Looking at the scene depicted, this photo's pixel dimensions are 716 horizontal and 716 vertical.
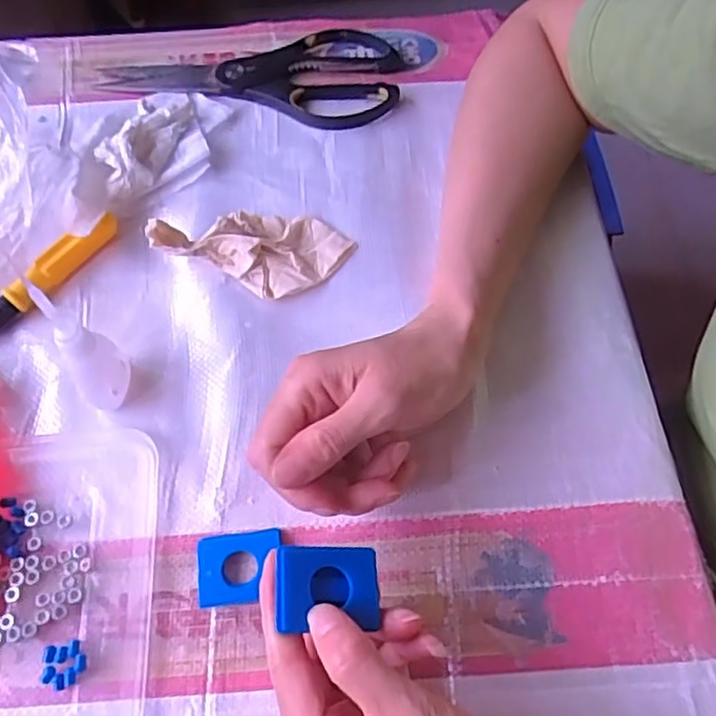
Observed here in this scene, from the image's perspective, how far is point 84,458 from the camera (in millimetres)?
357

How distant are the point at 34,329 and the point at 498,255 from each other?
28.0 centimetres

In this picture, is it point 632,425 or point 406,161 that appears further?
point 406,161

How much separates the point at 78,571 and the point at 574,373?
0.28m

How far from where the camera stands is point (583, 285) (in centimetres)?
40.4

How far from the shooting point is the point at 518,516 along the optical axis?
0.34 m

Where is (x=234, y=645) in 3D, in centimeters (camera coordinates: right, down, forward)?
(-5.9, 13.6, 31.2)

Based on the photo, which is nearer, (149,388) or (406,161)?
(149,388)

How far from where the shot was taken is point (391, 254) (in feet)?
1.35

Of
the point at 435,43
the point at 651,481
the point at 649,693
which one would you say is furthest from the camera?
the point at 435,43

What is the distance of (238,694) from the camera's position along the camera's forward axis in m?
0.30

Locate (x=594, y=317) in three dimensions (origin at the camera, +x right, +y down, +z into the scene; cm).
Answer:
(14.1, -2.4, 39.3)

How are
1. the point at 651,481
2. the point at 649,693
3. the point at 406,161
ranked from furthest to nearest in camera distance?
the point at 406,161
the point at 651,481
the point at 649,693

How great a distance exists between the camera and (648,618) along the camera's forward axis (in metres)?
0.31

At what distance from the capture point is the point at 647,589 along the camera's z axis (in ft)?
1.04

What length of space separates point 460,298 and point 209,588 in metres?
0.19

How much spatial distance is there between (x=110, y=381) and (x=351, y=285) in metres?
0.15

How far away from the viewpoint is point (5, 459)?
35.4 centimetres

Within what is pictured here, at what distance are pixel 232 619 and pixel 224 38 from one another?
1.442 feet

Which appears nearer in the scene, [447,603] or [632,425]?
[447,603]

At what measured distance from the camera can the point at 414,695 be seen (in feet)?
0.78

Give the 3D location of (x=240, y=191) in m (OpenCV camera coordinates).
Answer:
(-0.078, -0.111, 0.440)

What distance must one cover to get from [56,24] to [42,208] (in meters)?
1.65
